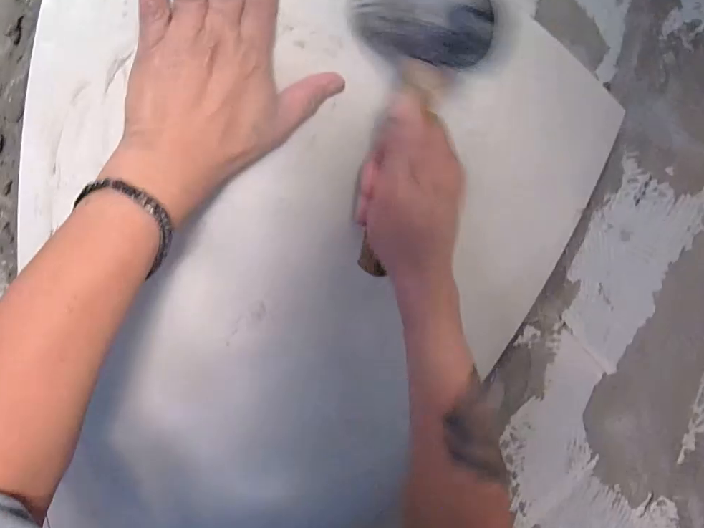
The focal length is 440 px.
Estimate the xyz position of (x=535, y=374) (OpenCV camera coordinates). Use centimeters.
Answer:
(26.4, 14.0, 57.2)

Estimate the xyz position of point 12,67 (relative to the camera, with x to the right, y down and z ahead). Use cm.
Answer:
(-20.7, -14.4, 20.6)

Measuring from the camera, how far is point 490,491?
29.0cm

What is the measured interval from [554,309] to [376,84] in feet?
1.317

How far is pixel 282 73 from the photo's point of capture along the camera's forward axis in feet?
0.962

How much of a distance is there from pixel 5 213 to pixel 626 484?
2.196 feet

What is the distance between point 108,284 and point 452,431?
24.8cm

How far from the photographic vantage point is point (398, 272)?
311mm

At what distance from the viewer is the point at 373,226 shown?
1.032 feet

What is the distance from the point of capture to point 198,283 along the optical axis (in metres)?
0.345

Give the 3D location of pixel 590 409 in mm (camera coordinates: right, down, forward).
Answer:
(314, 162, 481)

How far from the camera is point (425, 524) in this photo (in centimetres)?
29.1

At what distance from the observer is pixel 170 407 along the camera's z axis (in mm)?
399

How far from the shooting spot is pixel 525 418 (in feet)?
1.850

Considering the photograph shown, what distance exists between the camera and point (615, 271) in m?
0.493
